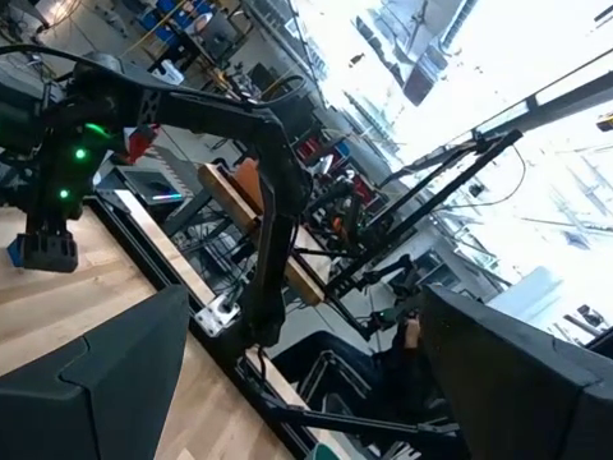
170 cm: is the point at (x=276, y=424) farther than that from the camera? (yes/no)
no
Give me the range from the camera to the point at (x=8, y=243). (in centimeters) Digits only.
49.9
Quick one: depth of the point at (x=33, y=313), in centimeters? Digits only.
46.0
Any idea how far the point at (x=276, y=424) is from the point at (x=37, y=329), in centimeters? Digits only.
43.6
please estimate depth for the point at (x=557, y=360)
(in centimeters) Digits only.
7.0
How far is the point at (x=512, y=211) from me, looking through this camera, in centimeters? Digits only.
478.2
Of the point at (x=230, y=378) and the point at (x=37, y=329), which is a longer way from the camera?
point at (x=230, y=378)
